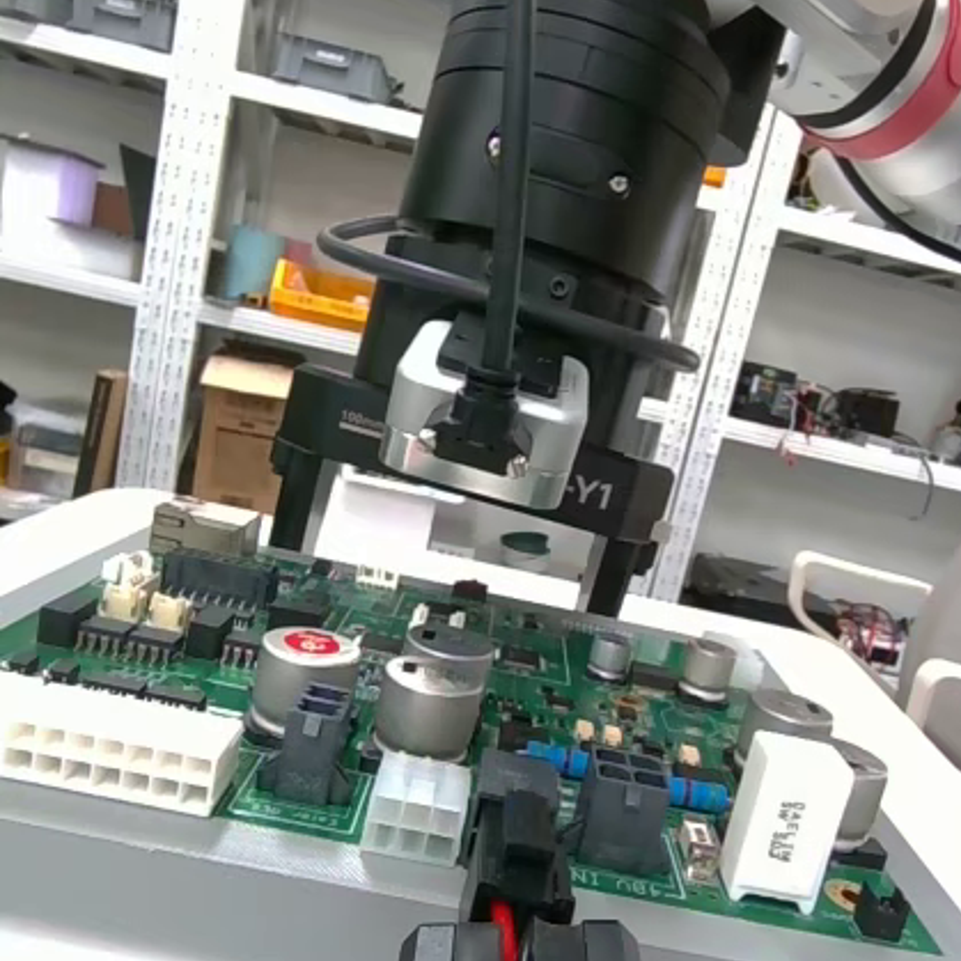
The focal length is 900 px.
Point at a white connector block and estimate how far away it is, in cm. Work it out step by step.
Location: (79, 739)
Opposite edges: (102, 797), (122, 698)
Size in the image = √((122 - 102)² + (797 - 698)²) = 101 px
Physical size ≈ 1.6 cm
Distance from the camera = focal length · physical size / size in the image = 900 · 1.6 / 101 = 14.3 cm
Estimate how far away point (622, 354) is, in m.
0.247
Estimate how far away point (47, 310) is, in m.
2.561
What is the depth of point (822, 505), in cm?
291.0
